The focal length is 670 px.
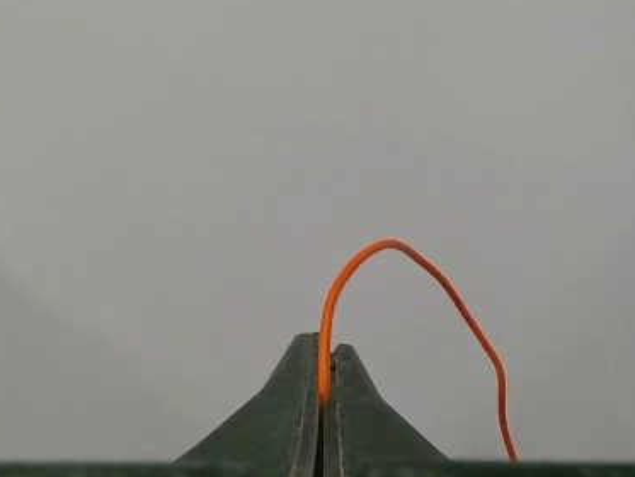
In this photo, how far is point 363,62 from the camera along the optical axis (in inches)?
11.40

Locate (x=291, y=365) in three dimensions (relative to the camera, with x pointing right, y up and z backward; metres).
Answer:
(-0.005, -0.024, -0.125)

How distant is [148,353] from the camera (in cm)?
34.4

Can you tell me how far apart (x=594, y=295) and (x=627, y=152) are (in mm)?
58

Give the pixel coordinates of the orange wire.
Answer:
[375,242]

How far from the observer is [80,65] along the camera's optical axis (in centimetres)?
33.7

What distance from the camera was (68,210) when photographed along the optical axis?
351 mm

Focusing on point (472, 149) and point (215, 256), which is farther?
point (215, 256)

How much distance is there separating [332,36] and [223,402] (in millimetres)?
182

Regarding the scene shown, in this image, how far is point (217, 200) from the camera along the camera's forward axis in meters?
0.32

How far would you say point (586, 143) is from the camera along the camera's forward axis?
0.26m

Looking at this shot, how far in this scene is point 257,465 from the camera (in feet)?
0.26

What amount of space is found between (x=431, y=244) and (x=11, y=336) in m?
0.24

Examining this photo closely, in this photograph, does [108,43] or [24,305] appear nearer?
[108,43]

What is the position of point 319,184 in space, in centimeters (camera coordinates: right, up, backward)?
(0.1, 2.4, -30.3)

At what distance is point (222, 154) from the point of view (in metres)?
0.32

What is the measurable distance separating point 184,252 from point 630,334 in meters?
0.21

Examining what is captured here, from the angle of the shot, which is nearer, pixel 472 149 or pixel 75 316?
pixel 472 149
